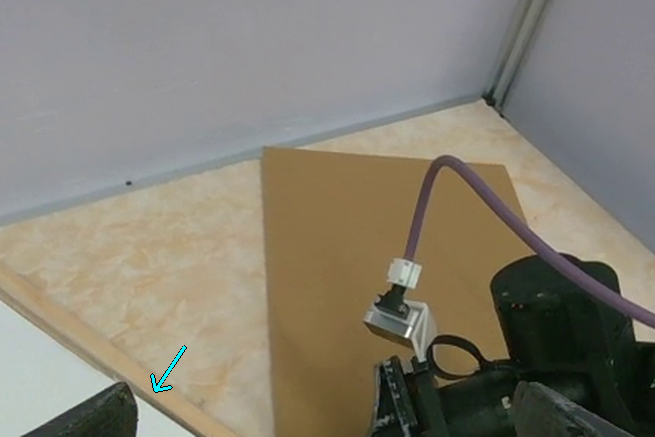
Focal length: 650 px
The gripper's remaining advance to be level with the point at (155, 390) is 0.220 meters.
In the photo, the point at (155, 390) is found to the left of the gripper.
